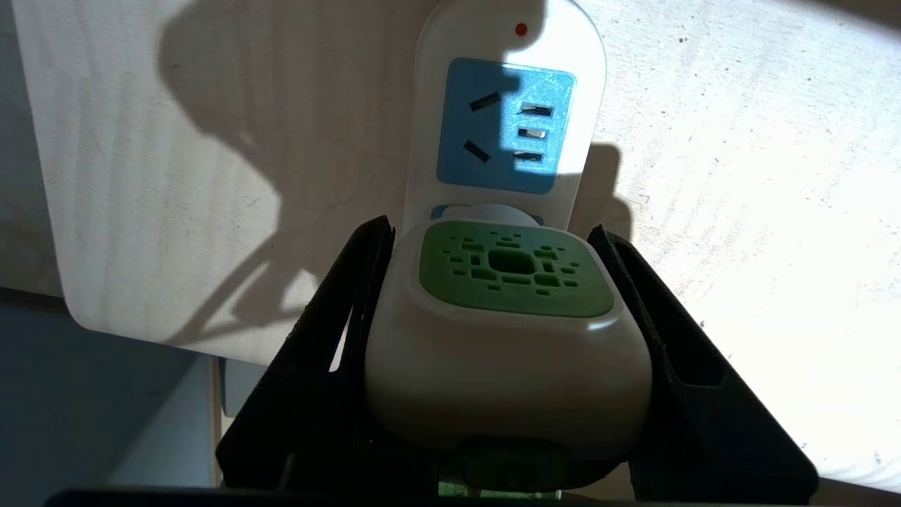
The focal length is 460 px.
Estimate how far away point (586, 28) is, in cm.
11.4
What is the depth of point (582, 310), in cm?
7.9
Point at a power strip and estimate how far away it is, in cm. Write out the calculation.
Location: (511, 65)
Edges: (415, 110), (594, 125)
Apparent size = √((594 - 415)² + (125 - 110)²) = 180 px
True size ≈ 4.8 cm
Distance from the camera = focal length × true size / apparent size = 460 × 4.8 / 180 = 12.3 cm
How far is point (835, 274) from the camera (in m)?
0.174
